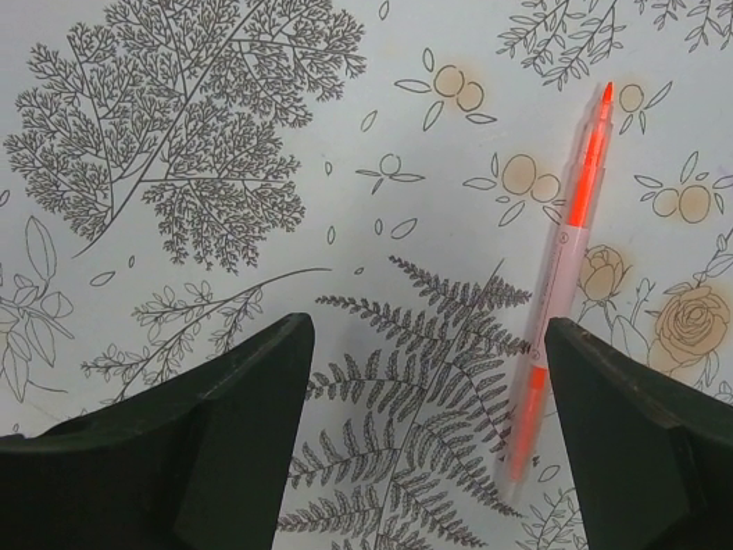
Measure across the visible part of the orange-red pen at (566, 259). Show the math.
Real size ≈ 14.8 cm
Edge pixels: (506, 495), (611, 83)
Size in the image = √((611 - 506)² + (495 - 83)²) = 425 px
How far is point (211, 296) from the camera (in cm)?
17.8
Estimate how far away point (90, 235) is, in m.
0.17
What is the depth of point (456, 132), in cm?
17.2
